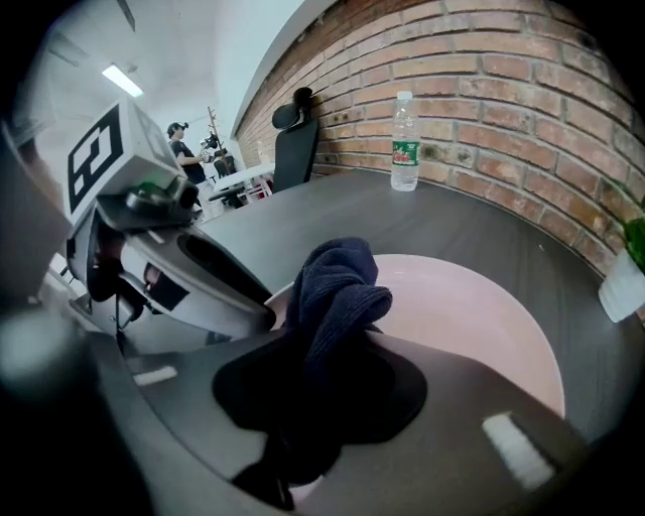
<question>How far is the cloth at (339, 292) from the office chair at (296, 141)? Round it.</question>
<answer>~75cm</answer>
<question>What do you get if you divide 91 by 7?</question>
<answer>Dividing 91 by 7 gives 13.</answer>
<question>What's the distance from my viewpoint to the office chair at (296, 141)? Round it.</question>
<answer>Depth: 60cm.</answer>
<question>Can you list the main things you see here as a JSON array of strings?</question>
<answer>["plastic bottle", "cloth", "plate", "table", "brick wall", "chair", "potted plant", "person", "ceiling light", "gripper"]</answer>
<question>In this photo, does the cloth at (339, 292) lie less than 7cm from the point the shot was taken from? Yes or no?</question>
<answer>No.</answer>
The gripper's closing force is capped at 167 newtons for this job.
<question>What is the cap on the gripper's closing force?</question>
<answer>167 newtons</answer>
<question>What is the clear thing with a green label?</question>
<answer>A plastic bottle</answer>
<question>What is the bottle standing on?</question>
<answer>The bottle is standing on the dark grey table.</answer>
